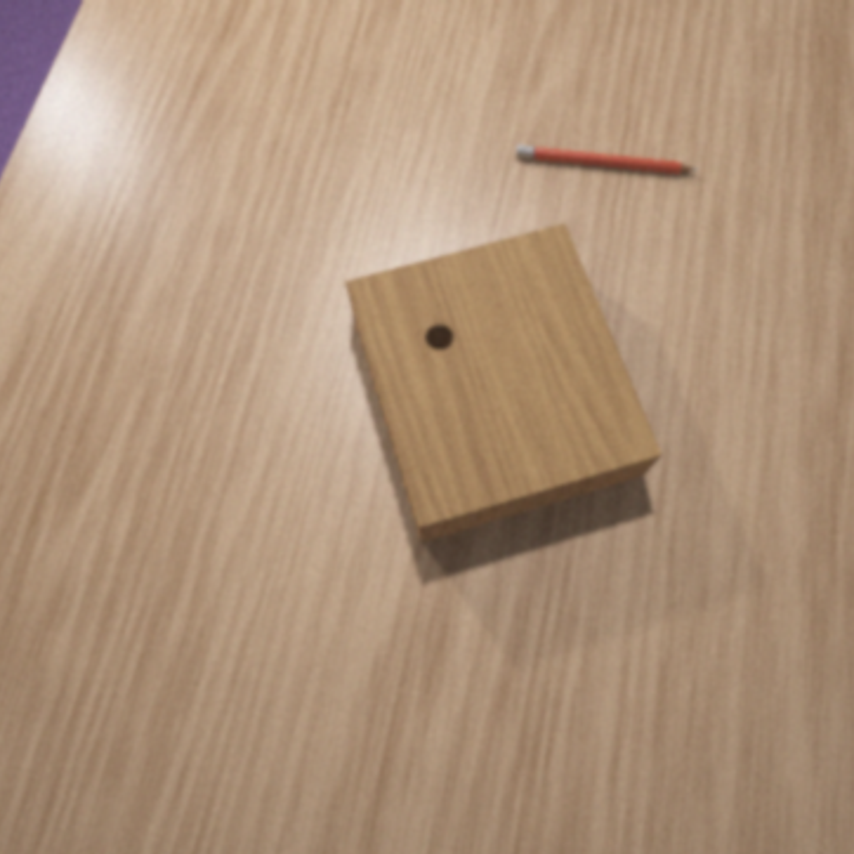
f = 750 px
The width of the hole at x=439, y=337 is 18 millimeters.
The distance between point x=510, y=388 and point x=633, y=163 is 214 millimeters.
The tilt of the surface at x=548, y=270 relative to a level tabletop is 0°.
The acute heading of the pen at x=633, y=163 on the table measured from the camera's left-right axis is 7°.
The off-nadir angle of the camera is 20°.
